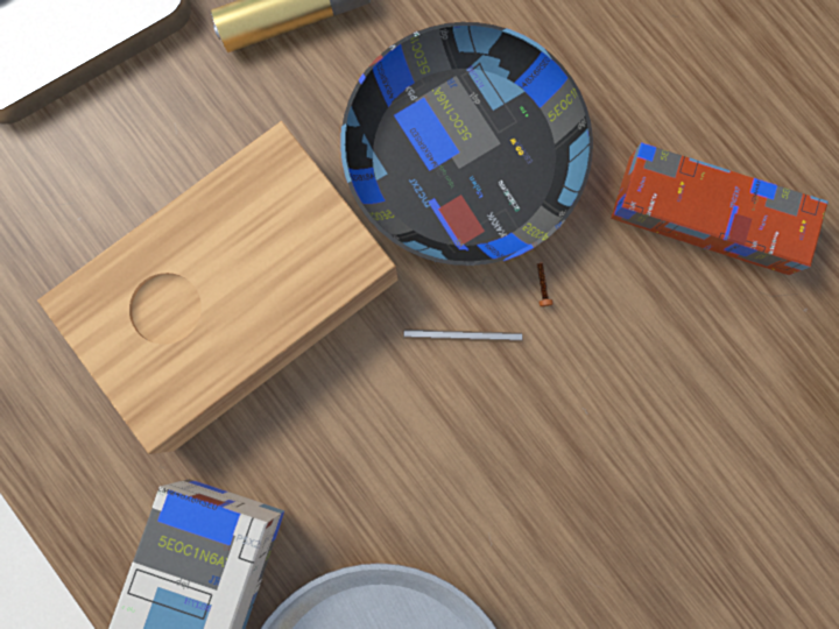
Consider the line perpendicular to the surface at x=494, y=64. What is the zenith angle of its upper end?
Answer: 51°
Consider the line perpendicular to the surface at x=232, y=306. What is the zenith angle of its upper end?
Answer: 0°
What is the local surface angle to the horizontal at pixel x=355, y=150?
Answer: 60°
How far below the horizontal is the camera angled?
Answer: 83°
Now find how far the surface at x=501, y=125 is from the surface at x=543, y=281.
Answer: 3 inches
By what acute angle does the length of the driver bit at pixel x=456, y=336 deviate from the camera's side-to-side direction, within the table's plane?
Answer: 2°
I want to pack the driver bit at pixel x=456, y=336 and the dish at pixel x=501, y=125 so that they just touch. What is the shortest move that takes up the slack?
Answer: 1 inch
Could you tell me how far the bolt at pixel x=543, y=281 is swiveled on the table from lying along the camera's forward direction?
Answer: 8°
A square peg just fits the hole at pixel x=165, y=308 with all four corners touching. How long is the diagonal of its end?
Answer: 1 inch
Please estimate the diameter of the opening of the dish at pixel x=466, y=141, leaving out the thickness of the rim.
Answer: 4 inches
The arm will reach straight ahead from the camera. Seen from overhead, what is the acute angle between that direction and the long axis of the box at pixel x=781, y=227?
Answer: 72°
